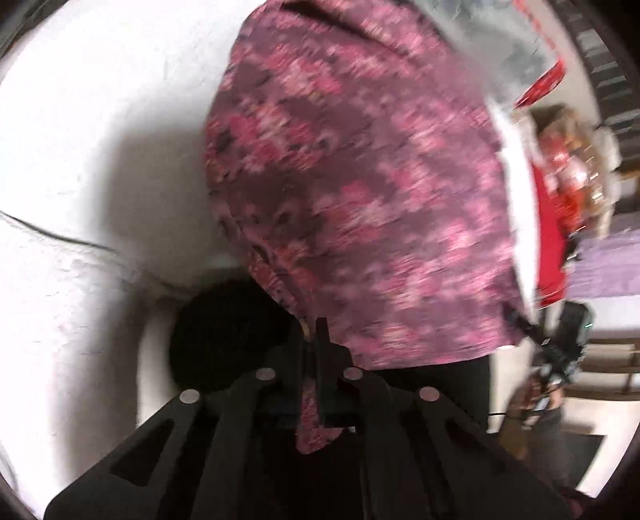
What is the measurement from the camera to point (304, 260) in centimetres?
17.5

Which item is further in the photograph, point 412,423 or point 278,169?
point 278,169

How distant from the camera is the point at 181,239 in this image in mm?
162

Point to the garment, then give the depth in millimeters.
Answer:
(360, 192), 164 millimeters

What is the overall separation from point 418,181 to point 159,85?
209 mm

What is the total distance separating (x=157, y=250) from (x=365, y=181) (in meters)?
0.164

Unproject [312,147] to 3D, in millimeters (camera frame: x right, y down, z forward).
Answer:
(0, -79, 157)

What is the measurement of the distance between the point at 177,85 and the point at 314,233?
15.3 centimetres

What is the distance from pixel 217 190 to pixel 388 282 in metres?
0.143

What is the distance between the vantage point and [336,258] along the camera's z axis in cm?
17.3

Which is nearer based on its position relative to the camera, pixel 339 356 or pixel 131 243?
pixel 339 356

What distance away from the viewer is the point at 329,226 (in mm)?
168

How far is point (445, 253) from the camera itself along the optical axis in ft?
0.577

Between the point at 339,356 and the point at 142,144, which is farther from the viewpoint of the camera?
the point at 142,144

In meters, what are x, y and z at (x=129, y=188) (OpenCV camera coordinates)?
(-0.132, -0.053, 0.135)

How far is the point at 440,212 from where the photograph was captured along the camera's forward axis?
0.170 metres

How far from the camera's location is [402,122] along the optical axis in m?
0.158

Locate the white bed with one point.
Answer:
[80, 140]

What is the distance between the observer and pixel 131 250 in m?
0.159
